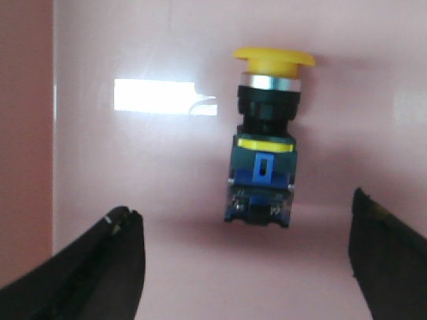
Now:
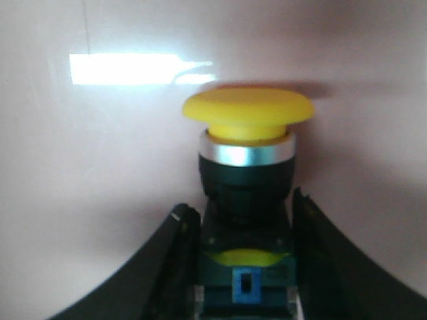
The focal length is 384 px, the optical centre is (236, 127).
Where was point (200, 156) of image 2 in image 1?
[240, 86]
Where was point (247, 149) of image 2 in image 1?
[271, 78]
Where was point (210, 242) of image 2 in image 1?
[243, 135]
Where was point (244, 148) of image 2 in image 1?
[269, 77]
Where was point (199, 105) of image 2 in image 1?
[242, 49]
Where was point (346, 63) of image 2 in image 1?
[332, 44]
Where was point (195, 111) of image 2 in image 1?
[239, 54]
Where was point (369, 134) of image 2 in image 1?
[346, 93]
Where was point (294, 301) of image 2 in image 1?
on the gripper
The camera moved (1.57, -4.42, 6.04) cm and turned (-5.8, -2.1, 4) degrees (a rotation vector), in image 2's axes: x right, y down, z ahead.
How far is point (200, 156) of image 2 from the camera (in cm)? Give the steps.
In image 1: (240, 86)
Lens distortion: small
Without the rotation = (240, 86) rotated by (5.8, 2.1, -4) degrees = (250, 45)
Parallax in y = 45 − 156 = -111 px
Pixels from centre = 45 − 127 = -82 px
Depth = (focal length × move down − pixels from centre × move ahead) ÷ parallax = (384 × (-4.42) − (-82) × 6.04) ÷ (-111) = (-1697.28 − (-495.28)) ÷ (-111) = -1202 ÷ (-111) = 10.8 cm
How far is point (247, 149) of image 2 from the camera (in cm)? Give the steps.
In image 1: (271, 78)
Lens distortion: small
Without the rotation = (271, 78) rotated by (5.8, 2.1, -4) degrees = (281, 35)
Parallax in y = 35 − 149 = -114 px
Pixels from centre = 35 − 127 = -92 px
Depth = (focal length × move down − pixels from centre × move ahead) ÷ parallax = (384 × (-4.42) − (-92) × 6.04) ÷ (-114) = (-1697.28 − (-555.68)) ÷ (-114) = -1141.6 ÷ (-114) = 10.0 cm
